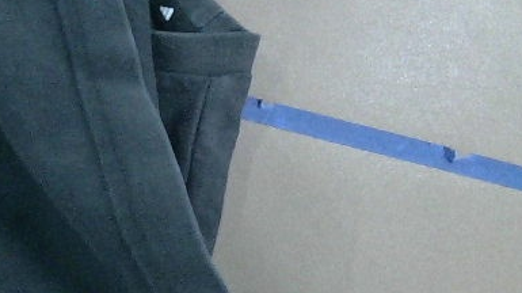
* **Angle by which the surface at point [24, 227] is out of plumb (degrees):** 71 degrees
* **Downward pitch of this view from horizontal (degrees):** 69 degrees
